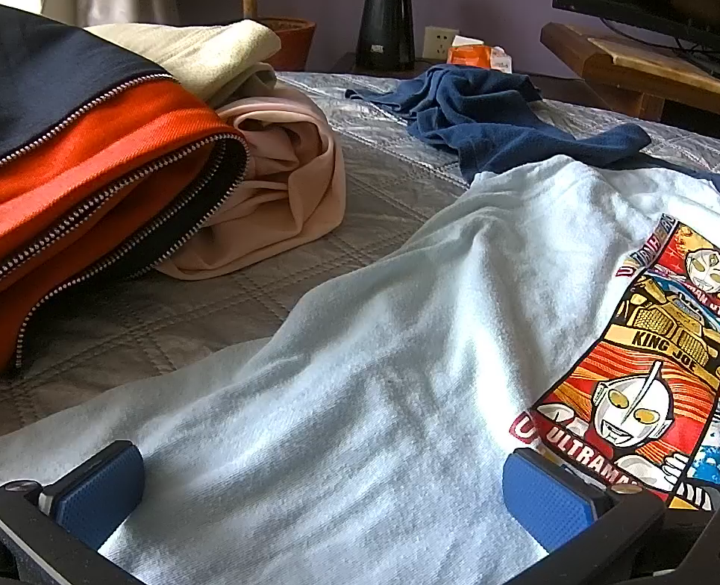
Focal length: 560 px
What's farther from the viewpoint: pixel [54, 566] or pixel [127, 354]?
pixel [127, 354]
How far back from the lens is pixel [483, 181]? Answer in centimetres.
28.9
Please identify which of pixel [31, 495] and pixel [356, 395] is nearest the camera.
pixel [31, 495]
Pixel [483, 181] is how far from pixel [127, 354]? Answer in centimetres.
19.9
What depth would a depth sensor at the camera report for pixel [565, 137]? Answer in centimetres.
35.8
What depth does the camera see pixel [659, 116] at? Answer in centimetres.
86.5
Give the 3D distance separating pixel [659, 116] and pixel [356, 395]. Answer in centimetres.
95.1
